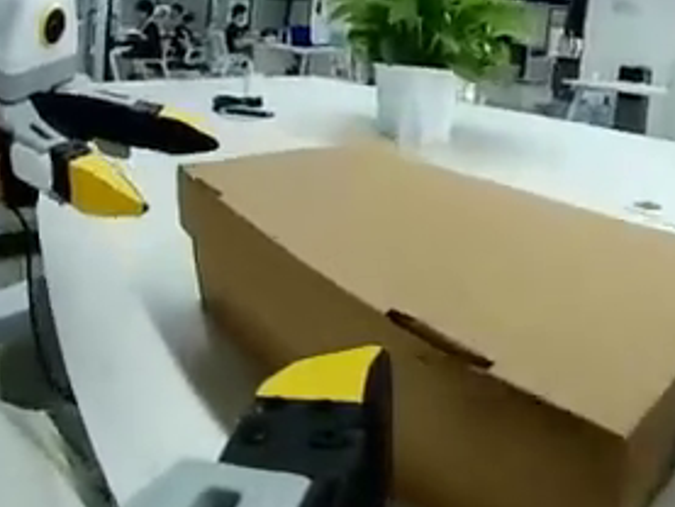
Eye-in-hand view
How far away does the box at (459, 305) sit from the point where this was shot, in inches? Number only. 6.2
What depth would a depth sensor at the camera report for pixel (637, 230), in inches? Number only. 8.2
How far is the box at (459, 305) to pixel (554, 286), in inches? Number only. 1.4
Depth estimate for pixel (503, 405), please. Measure in inches. Number only. 4.8
Looking at this photo, would you say pixel (554, 286) is nearer to the camera than pixel (639, 71)? Reply YES or NO. YES
Which is nearer in depth, pixel (171, 115) or pixel (271, 296)? pixel (271, 296)
Compute the norm of the vector from pixel (115, 67) to pixel (171, 115). Measure in inches. Number only. 212.0
camera to pixel (115, 67) distance pls
Measure in inches. Number only. 192.2
